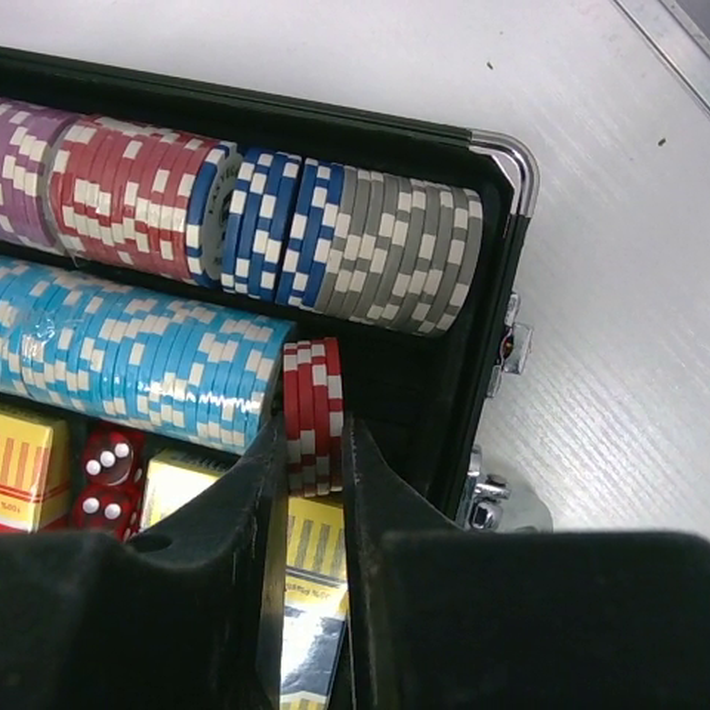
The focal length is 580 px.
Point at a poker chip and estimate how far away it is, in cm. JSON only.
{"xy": [34, 332], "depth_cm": 15.3}
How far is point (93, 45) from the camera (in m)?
0.19
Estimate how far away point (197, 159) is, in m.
0.14
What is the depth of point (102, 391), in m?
0.15
